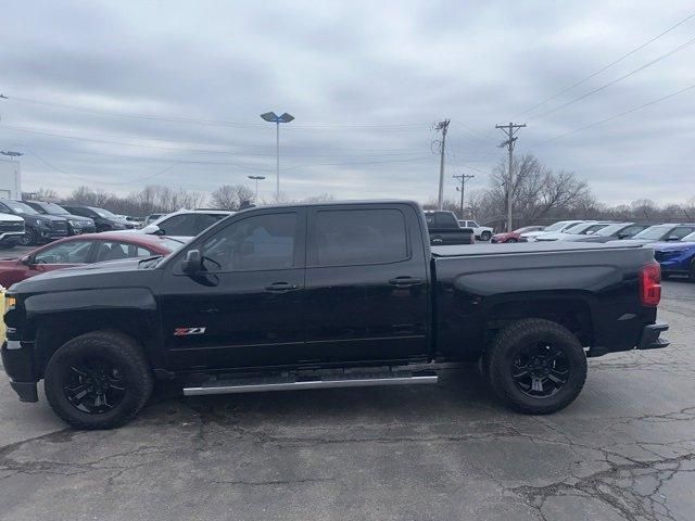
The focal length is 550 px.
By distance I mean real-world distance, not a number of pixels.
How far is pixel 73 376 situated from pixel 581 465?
410cm

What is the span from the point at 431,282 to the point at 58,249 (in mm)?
6174

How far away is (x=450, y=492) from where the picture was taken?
3.62m

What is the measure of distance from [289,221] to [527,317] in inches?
90.9

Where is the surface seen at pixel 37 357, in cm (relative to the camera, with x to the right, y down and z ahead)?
(-266, 84, 473)

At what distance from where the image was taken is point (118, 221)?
30281 mm

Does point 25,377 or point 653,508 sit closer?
point 653,508

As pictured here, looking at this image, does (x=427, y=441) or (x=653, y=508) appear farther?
(x=427, y=441)

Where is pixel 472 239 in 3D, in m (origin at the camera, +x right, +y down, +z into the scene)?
(3.96, -0.67, 17.36)

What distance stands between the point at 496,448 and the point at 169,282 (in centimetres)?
299

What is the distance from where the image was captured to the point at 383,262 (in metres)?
4.82

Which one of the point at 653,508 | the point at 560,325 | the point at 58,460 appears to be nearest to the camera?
the point at 653,508

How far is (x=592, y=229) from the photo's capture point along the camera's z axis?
84.9 feet

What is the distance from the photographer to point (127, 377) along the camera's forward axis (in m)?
4.62

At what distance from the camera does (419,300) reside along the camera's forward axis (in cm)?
477

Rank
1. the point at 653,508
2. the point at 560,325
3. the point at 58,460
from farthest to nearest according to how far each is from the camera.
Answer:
1. the point at 560,325
2. the point at 58,460
3. the point at 653,508

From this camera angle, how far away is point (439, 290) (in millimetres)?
4789

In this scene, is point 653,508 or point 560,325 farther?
point 560,325

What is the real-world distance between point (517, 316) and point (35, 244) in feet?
78.3

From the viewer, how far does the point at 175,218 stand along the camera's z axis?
13469 millimetres

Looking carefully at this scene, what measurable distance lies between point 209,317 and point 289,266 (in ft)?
2.65

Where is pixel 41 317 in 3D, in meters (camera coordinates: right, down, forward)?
(-2.58, 0.48, 4.65)

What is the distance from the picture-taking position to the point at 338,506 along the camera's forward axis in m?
3.47
